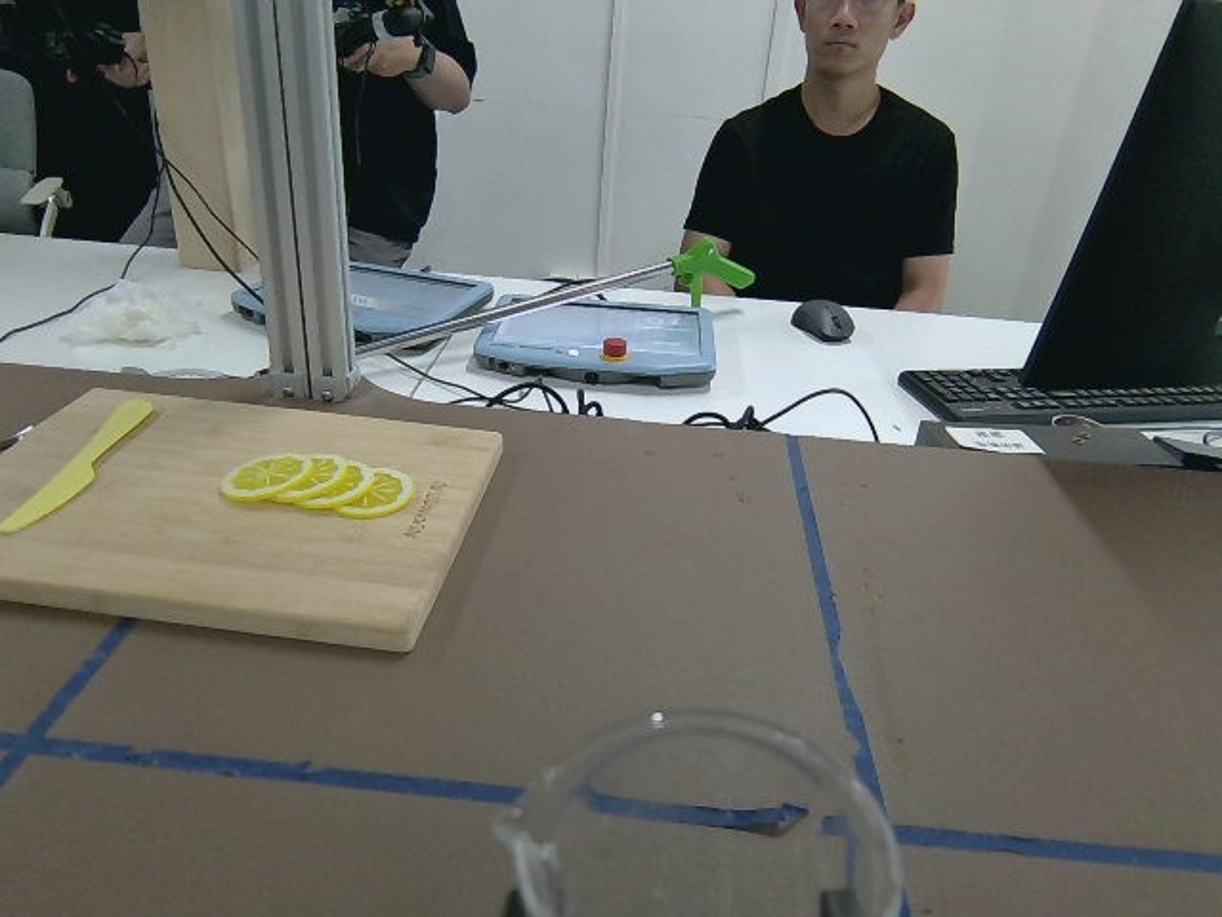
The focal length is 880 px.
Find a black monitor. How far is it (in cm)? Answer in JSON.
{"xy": [1135, 314], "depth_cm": 76.2}
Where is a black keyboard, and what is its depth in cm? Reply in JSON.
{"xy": [982, 396], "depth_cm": 106.4}
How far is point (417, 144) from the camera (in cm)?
165.7
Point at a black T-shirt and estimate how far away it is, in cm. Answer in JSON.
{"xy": [821, 211], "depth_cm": 160.4}
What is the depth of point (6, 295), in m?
1.195
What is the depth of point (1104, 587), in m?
0.584
